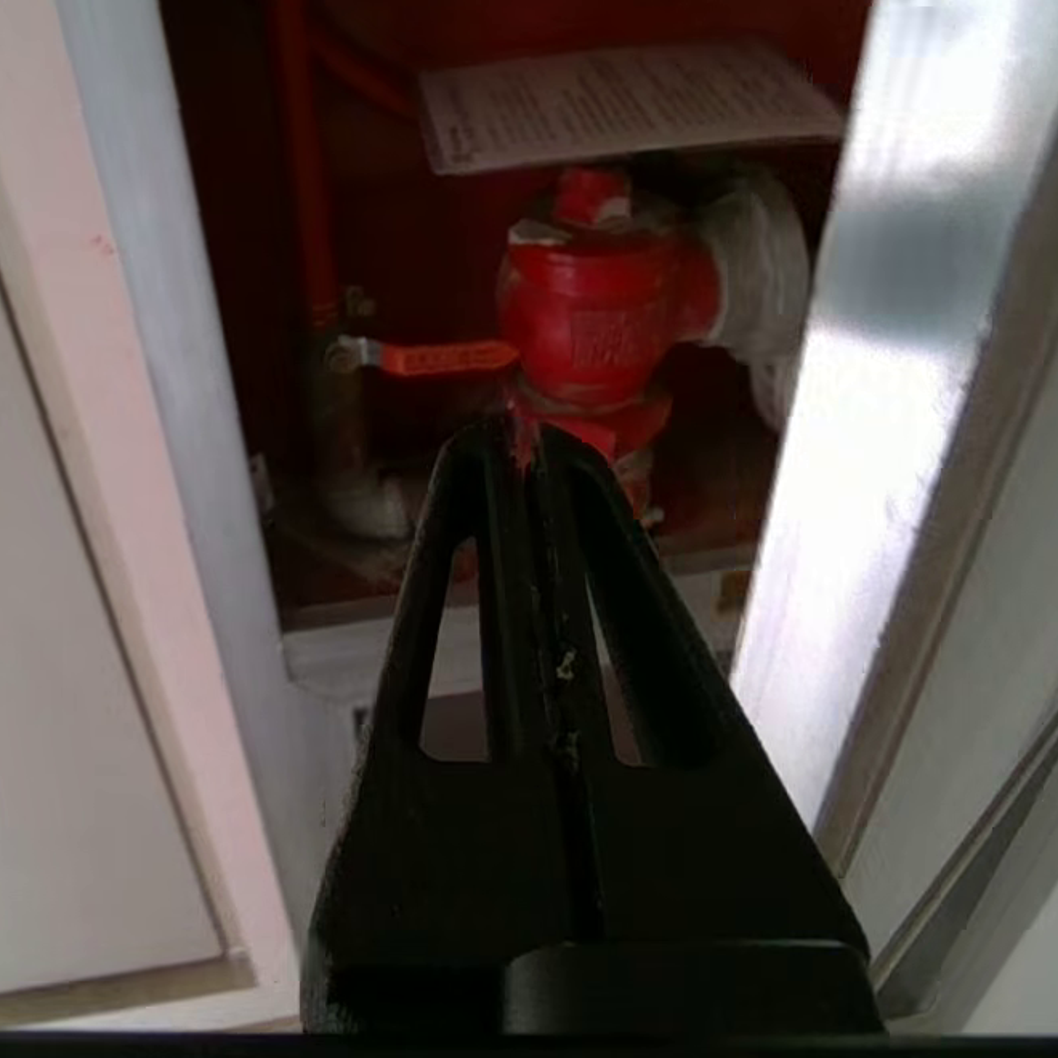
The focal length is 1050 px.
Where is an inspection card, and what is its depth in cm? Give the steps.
Position in the image: (630, 103)
Edge pixels: (419, 122), (815, 86)
Size in pixels = √((815 - 419)² + (122 - 86)²) = 398 px
Physical size ≈ 20.2 cm
Distance = focal length · physical size / size in pixels = 1050 · 20.2 / 398 = 53.3 cm
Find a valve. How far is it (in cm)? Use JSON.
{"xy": [590, 314], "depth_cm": 57.2}
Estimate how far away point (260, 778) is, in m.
0.70
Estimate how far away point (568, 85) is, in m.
0.54
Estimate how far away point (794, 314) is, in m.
0.58
